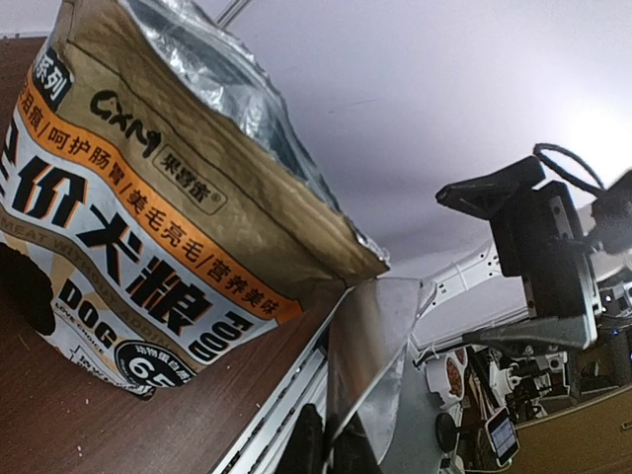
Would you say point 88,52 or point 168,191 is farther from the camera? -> Point 168,191.
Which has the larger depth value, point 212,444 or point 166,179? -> Point 212,444.
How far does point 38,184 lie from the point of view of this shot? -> Around 12.3 centimetres.
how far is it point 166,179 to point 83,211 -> Around 5.9 centimetres.
